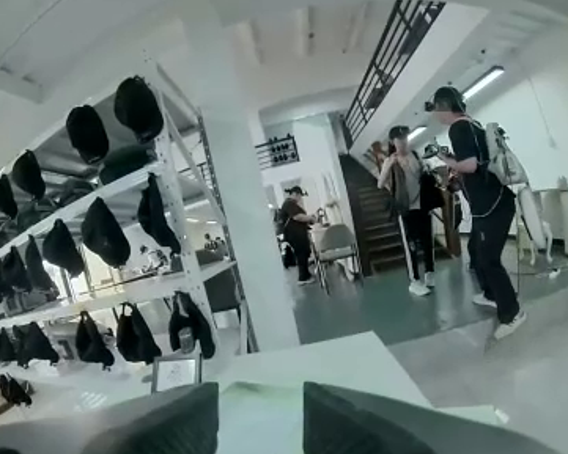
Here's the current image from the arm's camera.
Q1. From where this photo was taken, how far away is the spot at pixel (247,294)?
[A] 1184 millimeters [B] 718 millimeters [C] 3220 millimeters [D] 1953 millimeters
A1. A

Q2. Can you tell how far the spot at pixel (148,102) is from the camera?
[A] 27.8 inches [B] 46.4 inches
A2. A

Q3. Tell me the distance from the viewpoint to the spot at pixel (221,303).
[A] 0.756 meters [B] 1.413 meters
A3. B

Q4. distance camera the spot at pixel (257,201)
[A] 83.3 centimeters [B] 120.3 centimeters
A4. B

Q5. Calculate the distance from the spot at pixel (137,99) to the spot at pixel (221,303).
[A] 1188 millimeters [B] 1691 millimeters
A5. A

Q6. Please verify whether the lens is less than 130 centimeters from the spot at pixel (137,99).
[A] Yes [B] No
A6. A

